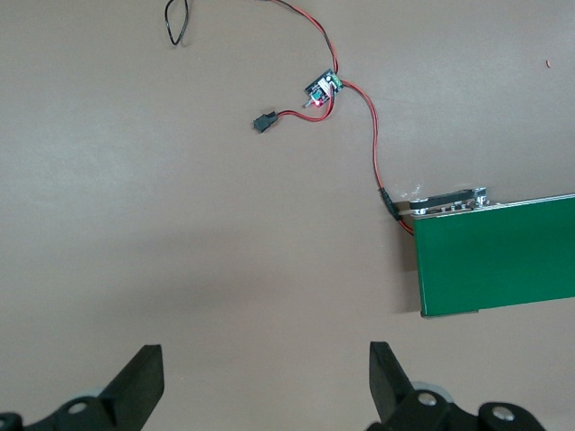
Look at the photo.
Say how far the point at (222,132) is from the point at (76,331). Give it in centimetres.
43.6 cm.

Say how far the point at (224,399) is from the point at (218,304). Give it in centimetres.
18.3 cm.

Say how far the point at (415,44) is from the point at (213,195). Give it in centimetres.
38.9 cm.

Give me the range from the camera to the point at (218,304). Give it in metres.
0.599 m.

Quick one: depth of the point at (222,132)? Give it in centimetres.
55.6 cm.

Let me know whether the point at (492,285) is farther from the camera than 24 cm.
Yes.

